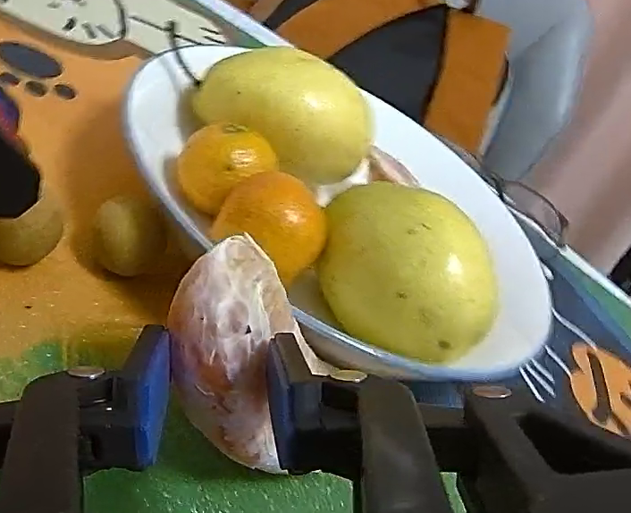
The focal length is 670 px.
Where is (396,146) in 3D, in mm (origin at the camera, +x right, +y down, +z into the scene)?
(45, -59, 358)

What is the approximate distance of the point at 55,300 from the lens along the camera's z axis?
20.4 cm

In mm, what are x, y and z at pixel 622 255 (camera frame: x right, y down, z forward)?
(793, 13, 1592)

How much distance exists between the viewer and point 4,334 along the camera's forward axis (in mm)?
184

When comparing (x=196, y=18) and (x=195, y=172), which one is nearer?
(x=195, y=172)

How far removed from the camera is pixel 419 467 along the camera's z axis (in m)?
0.076

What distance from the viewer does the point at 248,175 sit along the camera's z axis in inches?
9.84

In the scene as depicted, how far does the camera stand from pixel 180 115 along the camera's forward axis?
28.3cm

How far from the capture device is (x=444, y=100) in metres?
0.686

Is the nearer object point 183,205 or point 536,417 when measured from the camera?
point 536,417

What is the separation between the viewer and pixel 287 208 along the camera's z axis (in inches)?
8.85

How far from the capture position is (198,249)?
0.668ft

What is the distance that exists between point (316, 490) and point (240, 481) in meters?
0.026

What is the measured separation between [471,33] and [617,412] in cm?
51.5

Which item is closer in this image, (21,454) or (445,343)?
(21,454)

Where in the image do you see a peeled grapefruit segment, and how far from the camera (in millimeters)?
(229, 353), 137 millimeters

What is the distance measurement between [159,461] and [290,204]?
0.314ft

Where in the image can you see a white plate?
(145, 132)

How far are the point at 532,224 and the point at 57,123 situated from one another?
0.318 metres
